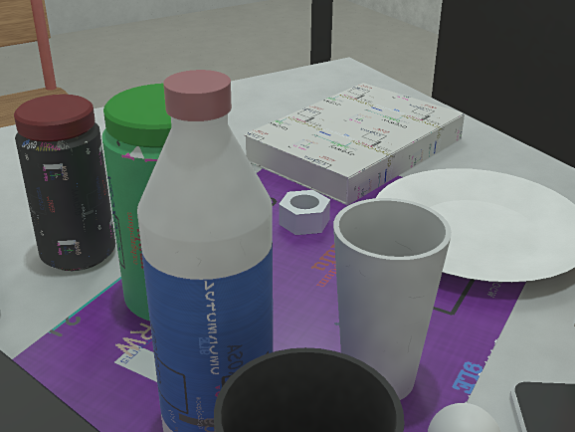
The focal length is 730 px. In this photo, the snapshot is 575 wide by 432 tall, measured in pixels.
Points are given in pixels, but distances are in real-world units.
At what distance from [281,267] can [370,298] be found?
178 millimetres

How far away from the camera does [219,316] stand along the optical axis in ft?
1.158

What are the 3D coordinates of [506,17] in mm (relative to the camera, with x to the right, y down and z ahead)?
(288, -261, 959)

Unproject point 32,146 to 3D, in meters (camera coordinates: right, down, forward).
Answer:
(-0.179, -0.048, 0.506)

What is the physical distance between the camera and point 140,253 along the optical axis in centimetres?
47.4

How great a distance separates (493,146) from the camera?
0.757 metres

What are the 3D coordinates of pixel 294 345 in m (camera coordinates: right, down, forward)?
(0.005, 0.087, 0.490)

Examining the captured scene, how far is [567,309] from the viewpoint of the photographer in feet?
1.729

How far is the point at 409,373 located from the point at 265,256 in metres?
0.139

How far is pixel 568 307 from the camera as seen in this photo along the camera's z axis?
20.83 inches

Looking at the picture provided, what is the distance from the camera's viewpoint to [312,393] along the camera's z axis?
1.109 ft

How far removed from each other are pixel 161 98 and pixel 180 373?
182 mm

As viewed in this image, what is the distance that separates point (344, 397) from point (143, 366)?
18.4 cm

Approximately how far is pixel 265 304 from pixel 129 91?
7.40 inches

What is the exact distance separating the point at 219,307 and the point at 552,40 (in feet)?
2.336

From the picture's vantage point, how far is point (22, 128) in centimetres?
50.4

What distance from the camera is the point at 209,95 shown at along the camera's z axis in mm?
314

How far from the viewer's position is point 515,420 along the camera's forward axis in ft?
1.429
